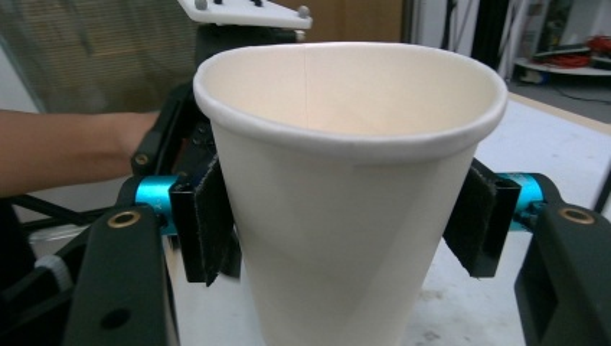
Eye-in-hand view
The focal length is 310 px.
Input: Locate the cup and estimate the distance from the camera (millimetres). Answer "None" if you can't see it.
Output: <346, 179>, 53 mm
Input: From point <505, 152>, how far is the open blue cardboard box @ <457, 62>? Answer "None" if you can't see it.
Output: None
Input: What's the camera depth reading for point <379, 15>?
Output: 1844 mm.
